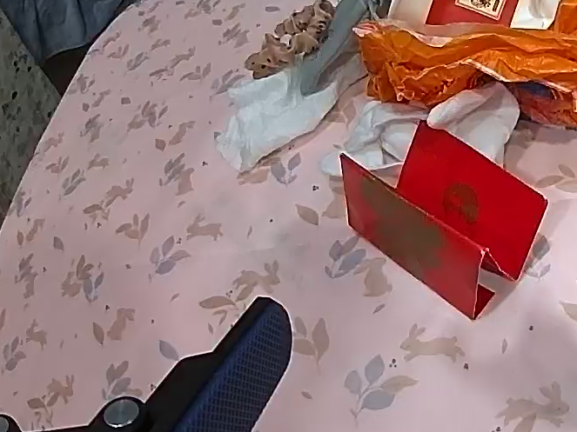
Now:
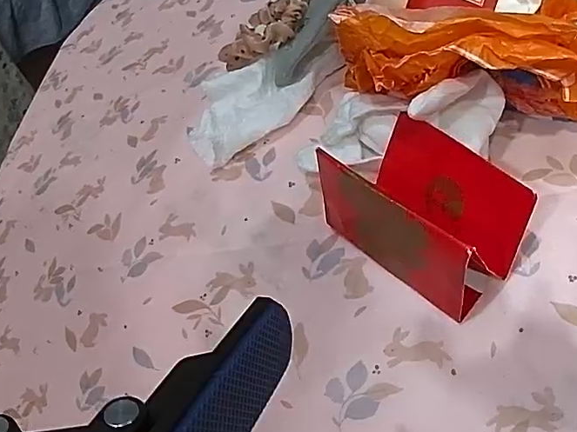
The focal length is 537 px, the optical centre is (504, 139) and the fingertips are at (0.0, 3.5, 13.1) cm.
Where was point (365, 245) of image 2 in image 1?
[385, 246]
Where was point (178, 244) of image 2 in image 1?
[205, 243]
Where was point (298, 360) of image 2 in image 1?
[317, 355]
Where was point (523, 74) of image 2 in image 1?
[536, 86]
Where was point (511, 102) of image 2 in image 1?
[525, 112]
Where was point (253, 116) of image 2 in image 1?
[279, 123]
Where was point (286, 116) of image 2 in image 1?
[311, 123]
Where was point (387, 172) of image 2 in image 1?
[407, 177]
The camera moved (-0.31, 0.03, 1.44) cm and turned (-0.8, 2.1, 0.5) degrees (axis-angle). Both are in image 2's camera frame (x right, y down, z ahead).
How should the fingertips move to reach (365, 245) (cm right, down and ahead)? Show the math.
In image 1: (385, 246)
Lens distortion: small
Corrected for the turn = (385, 246) rotated by (0.8, -2.1, -0.5) degrees = (365, 240)
Disparity in y = 240 − 245 = -5 px, too small to triangulate
Estimated depth ≈ 25.1 cm
Right of the camera ≈ -6.8 cm
Down from the camera ≈ 5.2 cm
From the fingertips = (right, down, depth) − fingertips = (-6.8, 5.2, 25.1) − (0.0, 3.5, 13.1) = (-6.8, 1.7, 12.0) cm
Between the fingers? no
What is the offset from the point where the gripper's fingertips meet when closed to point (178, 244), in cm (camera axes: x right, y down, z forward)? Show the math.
In image 1: (205, 243)
Lens distortion: too large to triangulate
Estimated depth ≈ 26.4 cm
Right of the camera ≈ -18.8 cm
Down from the camera ≈ 6.1 cm
From the fingertips = (right, down, depth) − fingertips = (-18.8, 6.1, 26.4) − (0.0, 3.5, 13.1) = (-18.8, 2.6, 13.3) cm
Between the fingers? no
